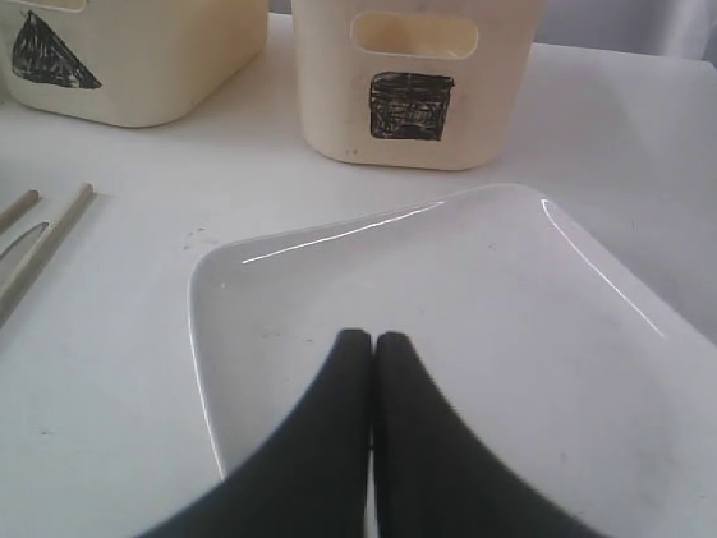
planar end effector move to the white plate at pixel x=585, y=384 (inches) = 4.3 right; 4.8 down
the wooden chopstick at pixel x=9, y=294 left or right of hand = left
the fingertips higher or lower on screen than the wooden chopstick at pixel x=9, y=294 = lower
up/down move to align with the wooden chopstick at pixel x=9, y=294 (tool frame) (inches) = 3.7 down
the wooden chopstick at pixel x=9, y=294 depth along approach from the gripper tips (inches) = 8.1
